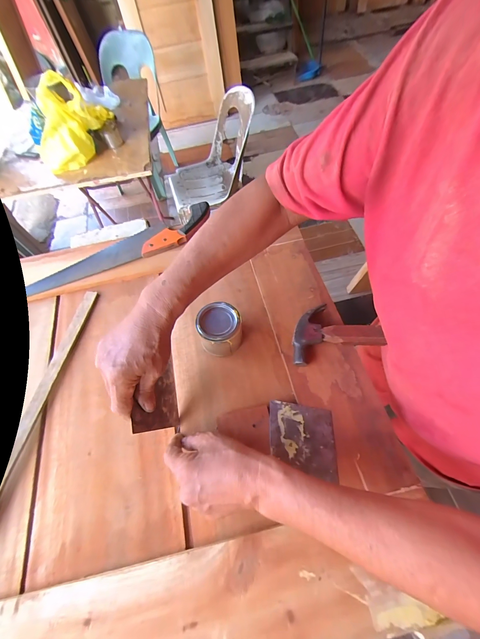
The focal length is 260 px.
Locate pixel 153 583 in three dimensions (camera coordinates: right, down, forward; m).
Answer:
(-0.103, 0.314, 0.315)

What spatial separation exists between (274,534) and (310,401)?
17.3 cm

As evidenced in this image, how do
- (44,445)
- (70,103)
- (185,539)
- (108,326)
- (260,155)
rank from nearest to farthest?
(185,539)
(44,445)
(108,326)
(70,103)
(260,155)

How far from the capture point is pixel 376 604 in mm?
295

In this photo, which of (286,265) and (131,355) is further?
(286,265)

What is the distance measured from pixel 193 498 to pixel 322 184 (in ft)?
1.25

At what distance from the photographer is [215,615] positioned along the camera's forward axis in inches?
11.74

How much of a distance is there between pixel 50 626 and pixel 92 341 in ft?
1.19

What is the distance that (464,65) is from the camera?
17.2 cm

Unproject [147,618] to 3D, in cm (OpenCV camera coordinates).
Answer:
(-10.6, 34.1, 30.1)

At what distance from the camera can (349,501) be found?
0.26 metres

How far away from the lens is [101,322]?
1.633 ft

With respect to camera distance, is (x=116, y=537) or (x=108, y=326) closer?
(x=116, y=537)

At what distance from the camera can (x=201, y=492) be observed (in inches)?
11.72

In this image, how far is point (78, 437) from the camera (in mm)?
405

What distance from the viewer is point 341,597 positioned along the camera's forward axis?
0.980 ft

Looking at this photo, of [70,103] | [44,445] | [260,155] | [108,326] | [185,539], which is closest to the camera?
[185,539]

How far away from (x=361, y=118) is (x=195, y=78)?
2354mm

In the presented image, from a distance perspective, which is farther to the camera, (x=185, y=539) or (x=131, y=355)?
(x=185, y=539)

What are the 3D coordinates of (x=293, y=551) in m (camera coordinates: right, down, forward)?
(0.064, 0.280, 0.319)

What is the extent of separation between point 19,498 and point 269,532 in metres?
0.35

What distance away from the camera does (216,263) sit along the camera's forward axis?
0.34 metres

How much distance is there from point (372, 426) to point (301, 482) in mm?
164
